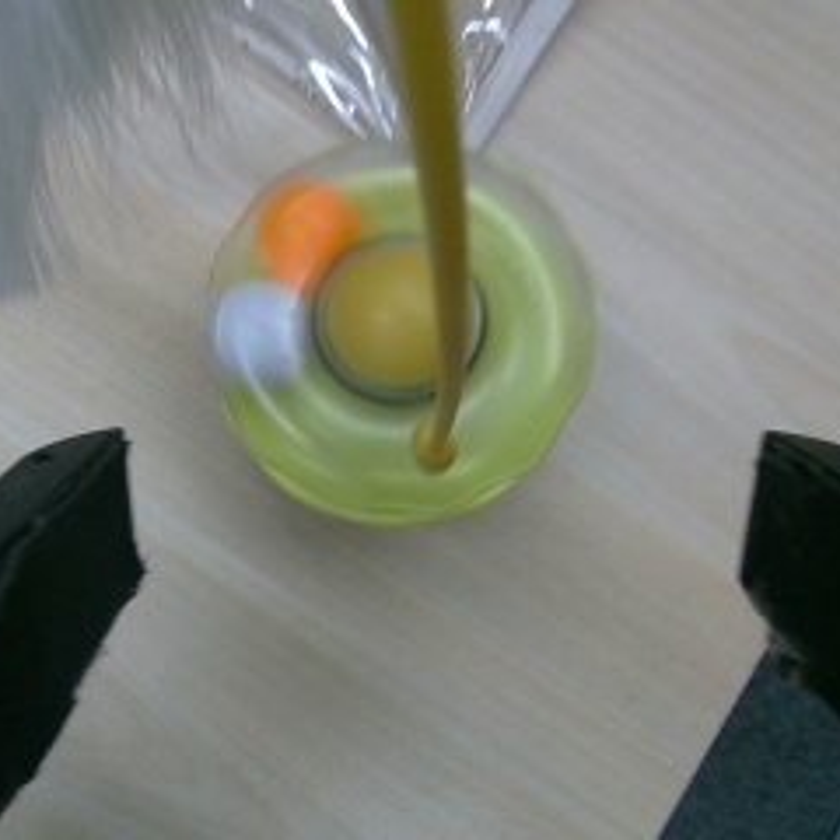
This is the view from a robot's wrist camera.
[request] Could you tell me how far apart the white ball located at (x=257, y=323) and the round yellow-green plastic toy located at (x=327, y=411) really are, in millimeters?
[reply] It's about 24 millimeters.
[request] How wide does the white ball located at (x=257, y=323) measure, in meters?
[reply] 0.021 meters
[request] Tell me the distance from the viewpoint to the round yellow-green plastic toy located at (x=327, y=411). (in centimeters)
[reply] It's about 16.2 centimeters away.
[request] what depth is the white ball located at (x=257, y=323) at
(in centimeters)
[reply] About 16.4 centimeters.
